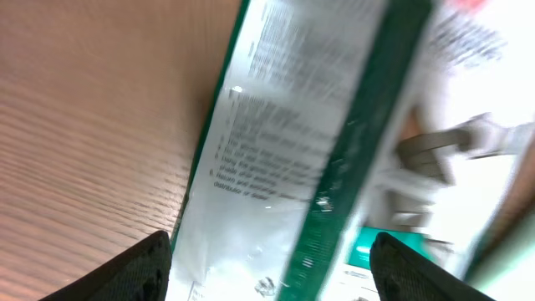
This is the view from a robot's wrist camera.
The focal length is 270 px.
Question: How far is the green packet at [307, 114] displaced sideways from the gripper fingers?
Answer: right by 1.6 centimetres

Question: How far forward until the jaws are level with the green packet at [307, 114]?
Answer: 3.6 centimetres

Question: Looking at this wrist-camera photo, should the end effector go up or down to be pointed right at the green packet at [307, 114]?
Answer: up

